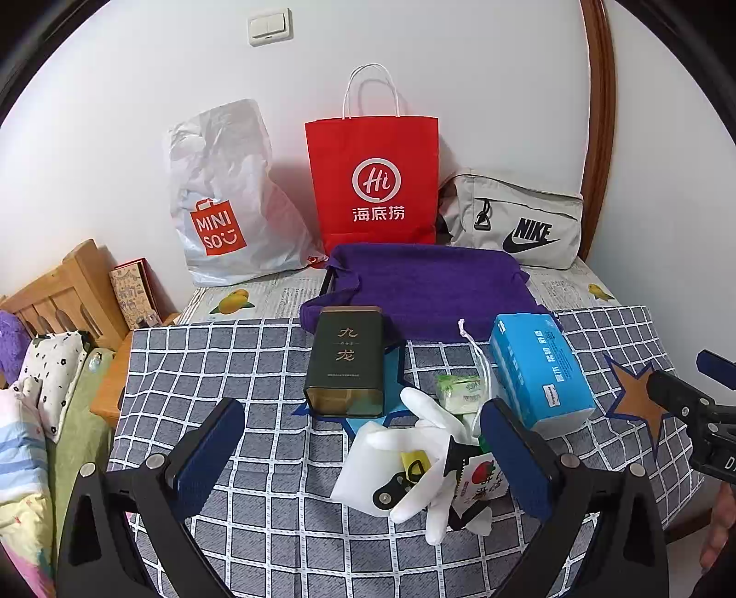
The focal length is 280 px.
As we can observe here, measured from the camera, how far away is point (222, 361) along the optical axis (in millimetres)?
364

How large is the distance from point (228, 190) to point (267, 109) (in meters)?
0.26

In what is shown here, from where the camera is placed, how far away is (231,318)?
44.0 centimetres

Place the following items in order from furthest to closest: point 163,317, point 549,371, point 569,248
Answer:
point 163,317 → point 569,248 → point 549,371

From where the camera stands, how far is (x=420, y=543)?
0.20 metres

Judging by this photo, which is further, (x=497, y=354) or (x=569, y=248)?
(x=569, y=248)

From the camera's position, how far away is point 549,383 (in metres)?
0.25

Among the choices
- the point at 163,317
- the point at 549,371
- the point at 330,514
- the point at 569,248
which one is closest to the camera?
the point at 330,514

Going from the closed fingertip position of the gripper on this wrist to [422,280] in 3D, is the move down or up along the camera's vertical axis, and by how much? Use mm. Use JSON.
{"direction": "up", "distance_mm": 104}

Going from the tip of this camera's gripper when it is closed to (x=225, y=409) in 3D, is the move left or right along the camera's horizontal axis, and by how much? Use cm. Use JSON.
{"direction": "left", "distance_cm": 5.0}

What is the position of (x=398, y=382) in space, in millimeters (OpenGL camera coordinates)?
(43, -77, -339)

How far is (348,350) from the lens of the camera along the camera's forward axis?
0.30 metres

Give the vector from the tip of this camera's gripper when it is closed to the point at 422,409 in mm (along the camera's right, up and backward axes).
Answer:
(55, -47, -114)

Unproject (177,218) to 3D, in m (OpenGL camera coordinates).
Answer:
(-0.339, 0.185, -0.412)

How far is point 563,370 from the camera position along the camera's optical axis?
0.845 ft

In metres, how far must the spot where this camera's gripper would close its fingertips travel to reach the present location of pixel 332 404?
0.17

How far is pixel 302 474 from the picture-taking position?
0.801 feet

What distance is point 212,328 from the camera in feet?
1.29

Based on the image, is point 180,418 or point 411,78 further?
point 411,78

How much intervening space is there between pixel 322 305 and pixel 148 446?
0.31 meters

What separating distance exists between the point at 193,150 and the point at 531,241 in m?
0.63

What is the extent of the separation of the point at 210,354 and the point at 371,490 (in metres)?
0.30

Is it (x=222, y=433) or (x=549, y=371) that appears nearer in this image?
(x=222, y=433)

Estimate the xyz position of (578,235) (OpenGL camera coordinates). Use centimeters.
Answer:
(50.5, 19.8, -50.0)

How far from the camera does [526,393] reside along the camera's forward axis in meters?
0.25

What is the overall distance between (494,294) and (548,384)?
0.23 m

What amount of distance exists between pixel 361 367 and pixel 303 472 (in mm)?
123
